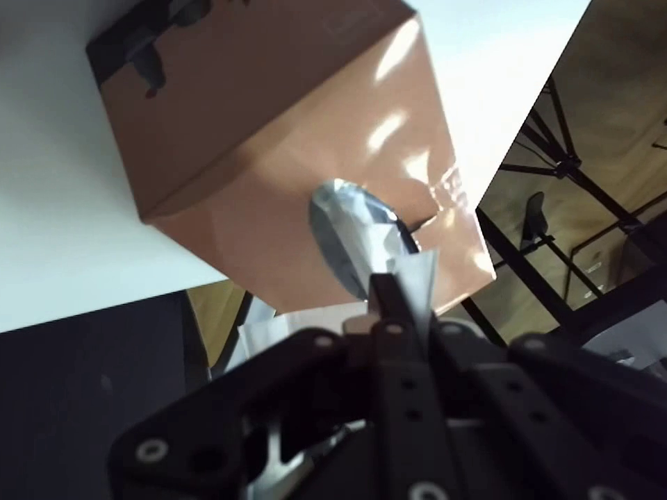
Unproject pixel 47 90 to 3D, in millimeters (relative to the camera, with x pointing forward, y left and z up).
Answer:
(250, 145, 81)

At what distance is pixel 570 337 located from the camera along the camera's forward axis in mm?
1148

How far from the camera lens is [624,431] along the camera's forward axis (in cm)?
10.7

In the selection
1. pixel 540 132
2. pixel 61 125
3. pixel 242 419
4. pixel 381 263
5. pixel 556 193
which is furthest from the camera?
pixel 556 193

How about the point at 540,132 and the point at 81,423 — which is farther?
the point at 540,132

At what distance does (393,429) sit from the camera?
85 mm

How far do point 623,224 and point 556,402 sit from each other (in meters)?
1.165

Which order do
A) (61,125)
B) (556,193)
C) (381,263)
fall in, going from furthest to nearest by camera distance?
1. (556,193)
2. (61,125)
3. (381,263)

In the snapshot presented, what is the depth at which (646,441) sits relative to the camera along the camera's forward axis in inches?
4.11

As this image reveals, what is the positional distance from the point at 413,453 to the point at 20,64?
0.256 meters

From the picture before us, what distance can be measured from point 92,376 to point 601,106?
80.15 inches

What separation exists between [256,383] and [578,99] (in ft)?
6.794

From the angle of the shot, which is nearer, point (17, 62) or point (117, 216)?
point (17, 62)

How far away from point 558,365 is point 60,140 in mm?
267

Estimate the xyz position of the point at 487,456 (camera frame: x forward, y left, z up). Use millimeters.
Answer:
(90, -27, -36)

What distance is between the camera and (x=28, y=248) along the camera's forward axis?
31.1 cm

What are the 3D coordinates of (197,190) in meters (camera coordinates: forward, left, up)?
(0.183, 0.050, 0.022)

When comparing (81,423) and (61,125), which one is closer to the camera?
(61,125)

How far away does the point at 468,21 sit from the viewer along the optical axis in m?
0.343

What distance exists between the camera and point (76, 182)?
0.964ft

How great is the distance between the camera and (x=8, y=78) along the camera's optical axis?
0.782 ft

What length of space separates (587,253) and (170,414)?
3.228 m

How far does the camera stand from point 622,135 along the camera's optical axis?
2.213 m
